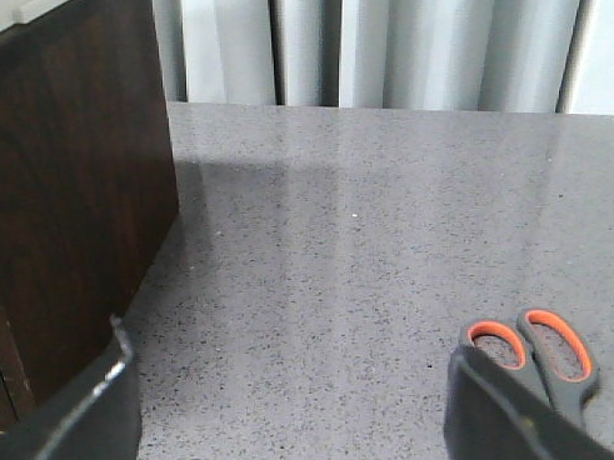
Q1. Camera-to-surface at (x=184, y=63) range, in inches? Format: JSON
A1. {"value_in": 29.0}

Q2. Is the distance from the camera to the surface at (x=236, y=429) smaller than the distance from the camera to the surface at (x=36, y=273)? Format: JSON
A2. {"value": false}

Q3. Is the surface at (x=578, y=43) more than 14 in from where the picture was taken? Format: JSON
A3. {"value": true}

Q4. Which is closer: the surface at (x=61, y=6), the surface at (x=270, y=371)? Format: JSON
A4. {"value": "surface at (x=61, y=6)"}

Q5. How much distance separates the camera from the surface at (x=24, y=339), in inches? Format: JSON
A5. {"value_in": 11.7}

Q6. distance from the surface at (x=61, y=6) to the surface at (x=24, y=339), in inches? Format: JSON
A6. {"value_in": 6.7}

